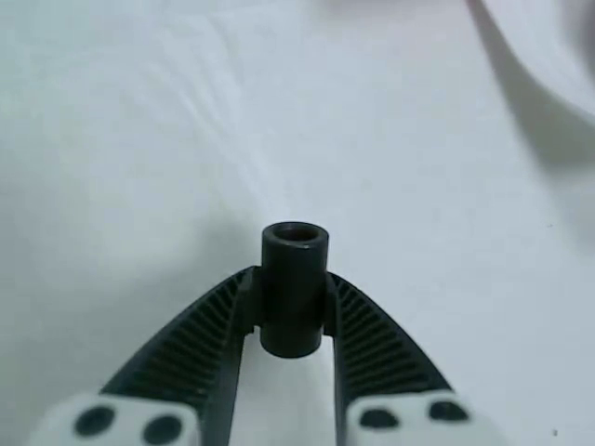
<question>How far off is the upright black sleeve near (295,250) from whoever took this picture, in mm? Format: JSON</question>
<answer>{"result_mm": 117}</answer>
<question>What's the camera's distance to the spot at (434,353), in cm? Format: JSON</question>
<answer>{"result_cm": 15.5}</answer>
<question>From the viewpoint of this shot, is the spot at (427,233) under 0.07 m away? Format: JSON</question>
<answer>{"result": false}</answer>
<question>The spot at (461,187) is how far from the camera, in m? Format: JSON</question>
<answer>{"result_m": 0.164}</answer>
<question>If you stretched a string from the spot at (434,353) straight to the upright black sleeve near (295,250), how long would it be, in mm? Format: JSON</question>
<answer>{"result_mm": 76}</answer>
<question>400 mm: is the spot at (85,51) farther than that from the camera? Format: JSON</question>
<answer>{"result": false}</answer>
